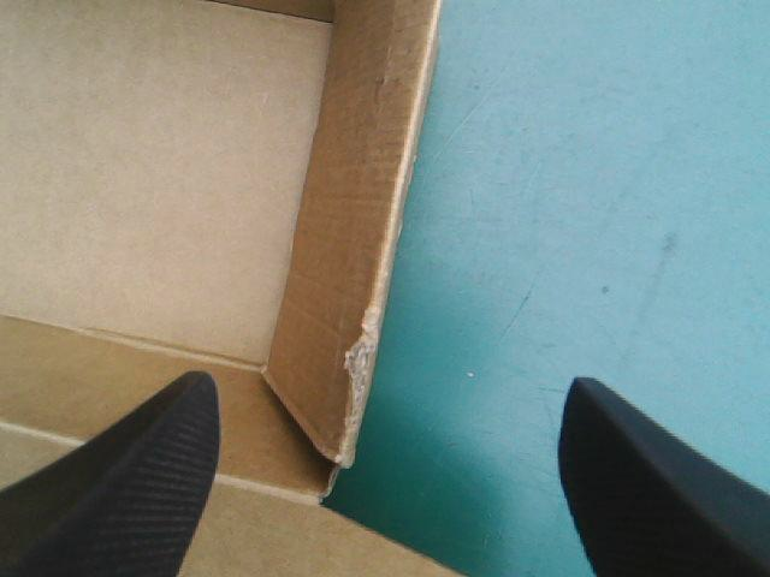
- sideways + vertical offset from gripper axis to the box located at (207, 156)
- left 0.088 metres, up 0.018 metres
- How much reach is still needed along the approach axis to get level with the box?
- 0.188 metres
